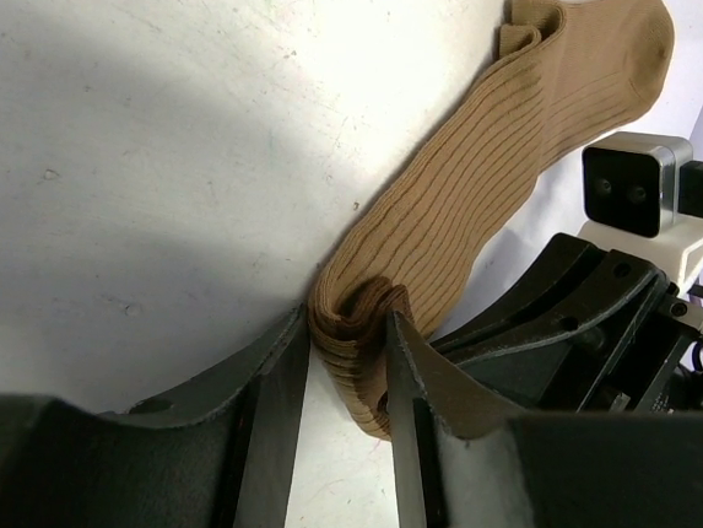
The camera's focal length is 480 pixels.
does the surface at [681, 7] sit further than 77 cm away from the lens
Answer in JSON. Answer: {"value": false}
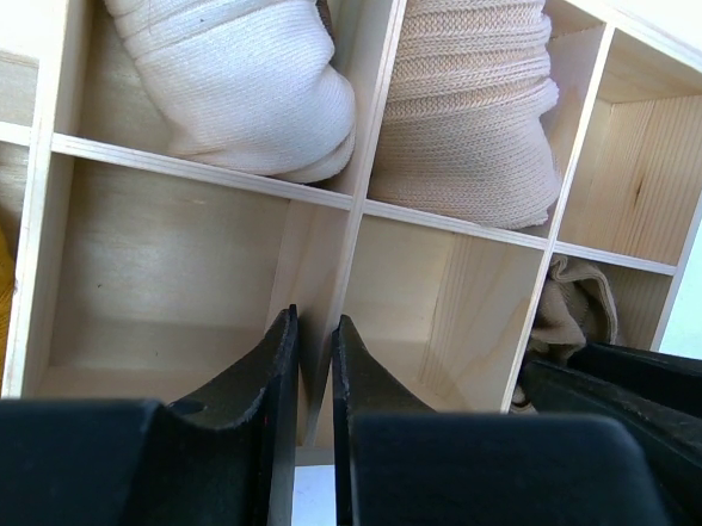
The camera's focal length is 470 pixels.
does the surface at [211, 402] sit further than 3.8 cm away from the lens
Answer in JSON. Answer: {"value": true}
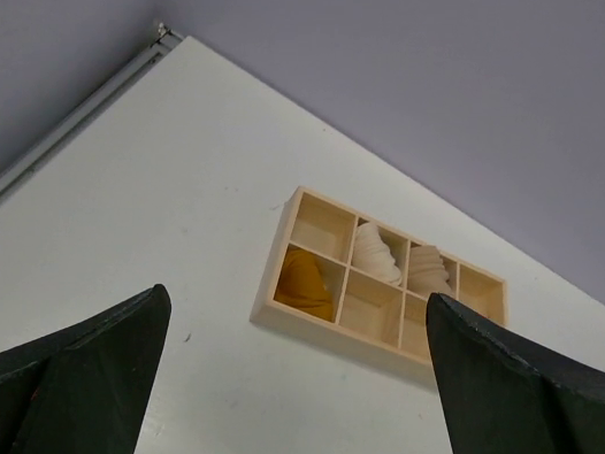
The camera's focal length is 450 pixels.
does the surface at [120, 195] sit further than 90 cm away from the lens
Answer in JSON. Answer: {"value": false}
